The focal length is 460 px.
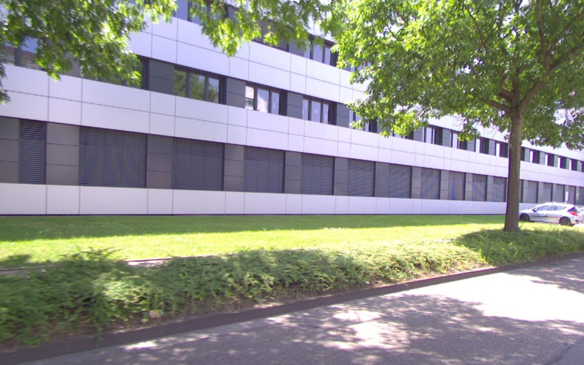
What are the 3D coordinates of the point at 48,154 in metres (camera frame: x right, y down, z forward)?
(-9.02, -1.00, 16.97)

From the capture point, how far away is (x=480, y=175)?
40242mm

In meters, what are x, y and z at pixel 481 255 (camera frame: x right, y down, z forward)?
(4.46, 1.65, 10.99)

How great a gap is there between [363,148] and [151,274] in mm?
24406

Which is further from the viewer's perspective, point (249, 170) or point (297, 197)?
point (297, 197)

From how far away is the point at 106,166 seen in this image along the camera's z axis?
18524 mm

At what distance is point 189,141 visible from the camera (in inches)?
829

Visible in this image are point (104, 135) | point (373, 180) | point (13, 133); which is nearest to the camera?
point (13, 133)

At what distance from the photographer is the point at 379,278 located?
316 inches

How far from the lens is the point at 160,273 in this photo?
6180mm

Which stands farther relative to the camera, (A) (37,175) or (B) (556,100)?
(A) (37,175)

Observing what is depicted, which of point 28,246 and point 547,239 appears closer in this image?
point 28,246

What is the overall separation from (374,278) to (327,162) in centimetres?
1948

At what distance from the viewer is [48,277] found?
5112 mm

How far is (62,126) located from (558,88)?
1678 cm

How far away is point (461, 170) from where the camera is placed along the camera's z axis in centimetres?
3791

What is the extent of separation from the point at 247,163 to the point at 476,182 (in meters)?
24.2

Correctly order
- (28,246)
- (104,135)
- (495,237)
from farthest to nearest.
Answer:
1. (104,135)
2. (495,237)
3. (28,246)

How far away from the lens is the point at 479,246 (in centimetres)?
1151

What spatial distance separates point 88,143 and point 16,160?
104 inches

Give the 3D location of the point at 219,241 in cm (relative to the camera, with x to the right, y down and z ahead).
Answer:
(-195, 152, 1228)

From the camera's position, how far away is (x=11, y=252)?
29.6 feet

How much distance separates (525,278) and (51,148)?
1595cm
